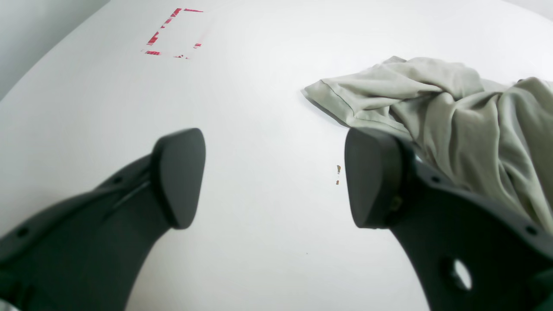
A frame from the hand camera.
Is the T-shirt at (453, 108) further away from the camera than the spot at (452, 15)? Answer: no
